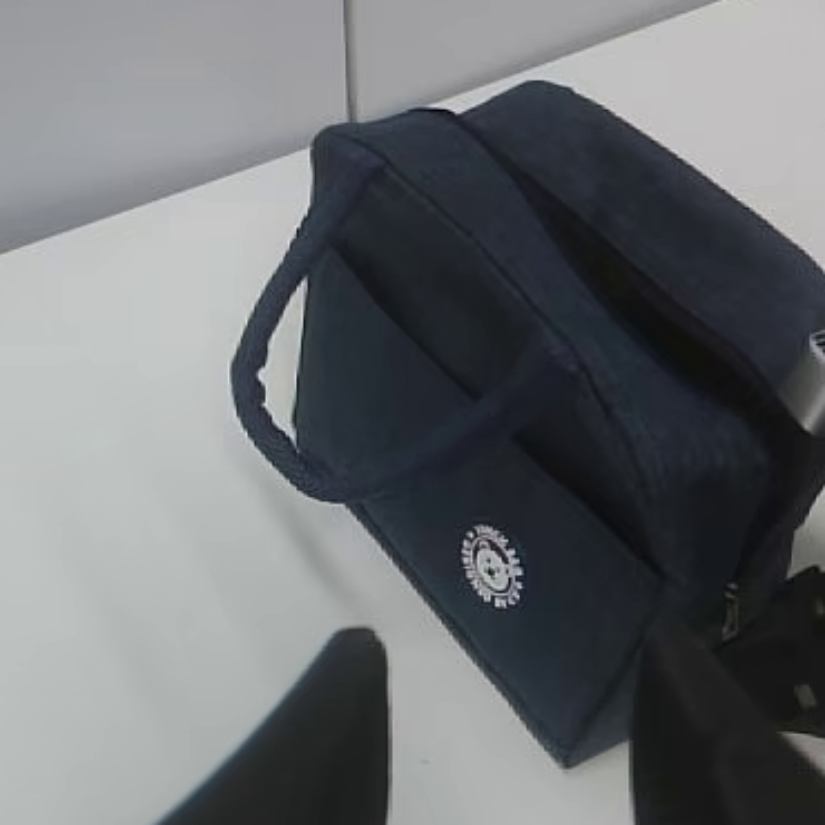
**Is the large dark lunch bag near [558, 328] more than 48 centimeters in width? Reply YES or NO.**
NO

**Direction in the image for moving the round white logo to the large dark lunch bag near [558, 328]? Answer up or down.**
Up

